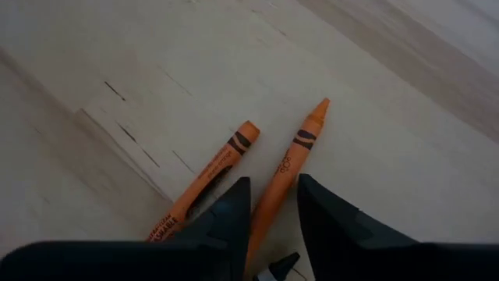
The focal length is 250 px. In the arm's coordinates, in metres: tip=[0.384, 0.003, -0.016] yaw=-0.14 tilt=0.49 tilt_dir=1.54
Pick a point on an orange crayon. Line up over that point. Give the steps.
Orange crayon: at (273, 198)
Where the gripper would land: (276, 184)
Gap right in the image ≈ -0.001 m
Gap up in the image ≈ -0.004 m
Image right, in the arm's axes = (cos(yaw), sin(yaw)) = (cos(-0.14), sin(-0.14)) = (0.990, -0.140)
Image up, in the arm's axes = (-sin(yaw), cos(yaw)) = (0.140, 0.990)
Move = gap right × image right + gap up × image up = -0.001 × (0.990, -0.140) + (-0.004) × (0.140, 0.990) = (-0.002, -0.004) m
Target = tip + move = (0.384, 0.003) + (-0.002, -0.004) = (0.382, -0.001) m
Distance to move = √((-0.002)² + (-0.004)²) = 0.004 m
Lined up to begin with (within 0.02 m)? 0.004 < 0.02, so yes
